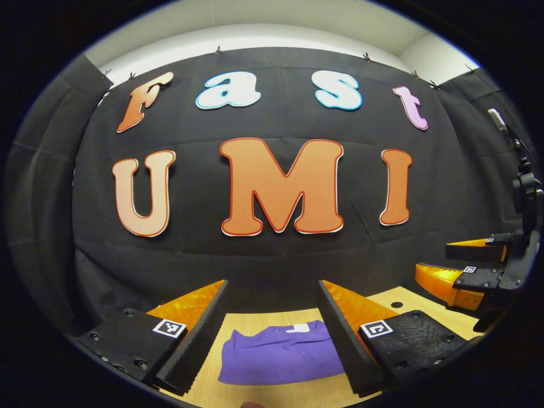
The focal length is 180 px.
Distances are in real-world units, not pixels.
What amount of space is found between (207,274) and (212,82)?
808 mm

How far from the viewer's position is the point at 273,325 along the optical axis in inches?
20.38

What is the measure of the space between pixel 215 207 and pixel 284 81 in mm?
563

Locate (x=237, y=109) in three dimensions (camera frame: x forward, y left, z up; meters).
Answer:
(0.514, 0.113, 0.355)

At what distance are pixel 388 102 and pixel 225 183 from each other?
754 millimetres

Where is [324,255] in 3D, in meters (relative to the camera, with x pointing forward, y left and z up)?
(0.557, -0.173, -0.193)

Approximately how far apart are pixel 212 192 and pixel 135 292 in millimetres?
657

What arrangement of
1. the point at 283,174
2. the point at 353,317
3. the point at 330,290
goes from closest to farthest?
1. the point at 353,317
2. the point at 330,290
3. the point at 283,174

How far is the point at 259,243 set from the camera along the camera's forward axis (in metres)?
0.53

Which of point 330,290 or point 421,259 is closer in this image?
point 330,290

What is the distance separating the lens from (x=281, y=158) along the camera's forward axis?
1.692 feet

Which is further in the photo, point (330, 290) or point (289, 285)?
point (289, 285)

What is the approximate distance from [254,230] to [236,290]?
0.878ft

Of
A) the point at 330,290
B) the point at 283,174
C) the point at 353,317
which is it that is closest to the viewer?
the point at 353,317

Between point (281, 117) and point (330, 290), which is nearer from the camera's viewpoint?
point (330, 290)

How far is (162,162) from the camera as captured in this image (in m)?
0.51

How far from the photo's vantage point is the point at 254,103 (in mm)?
516

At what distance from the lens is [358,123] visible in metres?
0.53

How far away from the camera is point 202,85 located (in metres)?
0.53

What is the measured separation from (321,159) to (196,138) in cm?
39.7

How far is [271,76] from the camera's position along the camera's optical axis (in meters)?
0.52

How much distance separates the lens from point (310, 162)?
0.51 meters

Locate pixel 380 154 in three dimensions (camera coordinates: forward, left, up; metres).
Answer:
(0.533, -0.380, 0.197)
